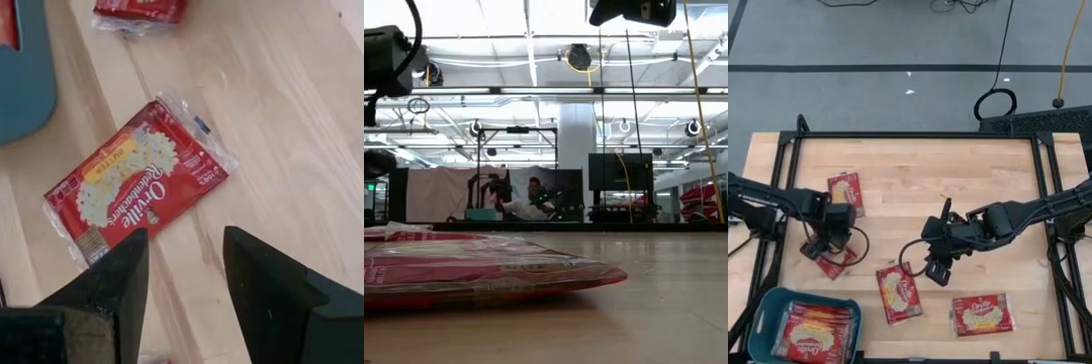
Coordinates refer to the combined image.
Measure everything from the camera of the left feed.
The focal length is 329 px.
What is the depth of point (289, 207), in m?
0.28
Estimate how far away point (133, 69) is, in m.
0.35
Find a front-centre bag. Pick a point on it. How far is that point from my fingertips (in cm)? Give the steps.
Where the fingertips would meet: at (185, 239), depth ≈ 10.9 cm
Front-centre bag: at (135, 182), depth ≈ 31.2 cm
Forward = object depth - fingertip depth = 31.2 - 10.9 = 20.3 cm
Right of the fingertips ≈ -2.7 cm
Down from the fingertips ≈ -2.0 cm
Total distance = √(forward² + right² + down²) = √(20.3² + (-2.7)² + (-2.0)²) = 20.6 cm
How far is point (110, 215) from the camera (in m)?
0.32
